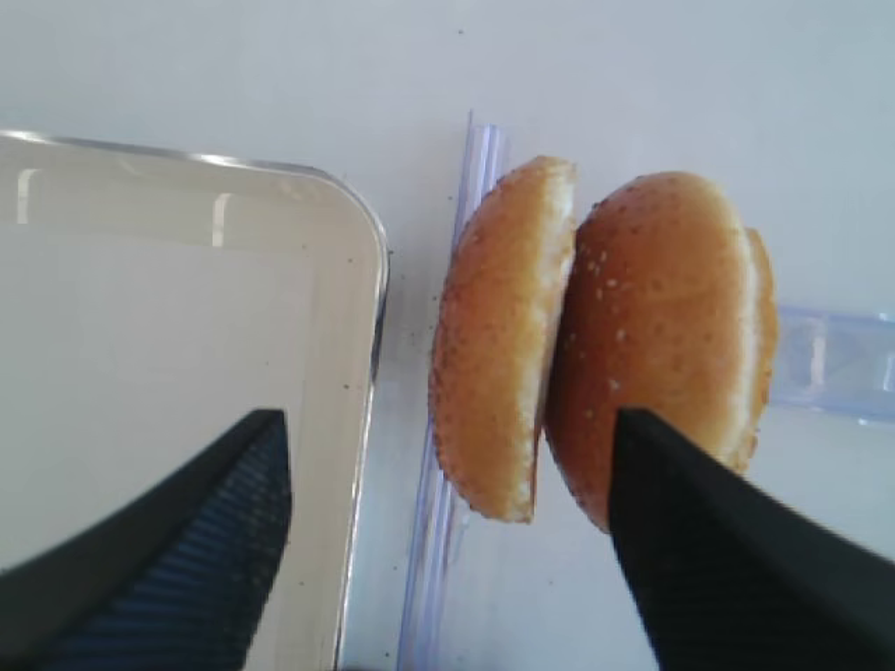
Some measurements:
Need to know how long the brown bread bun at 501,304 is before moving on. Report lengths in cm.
About 7.9 centimetres.
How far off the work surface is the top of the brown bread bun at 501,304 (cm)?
About 10.2 centimetres.
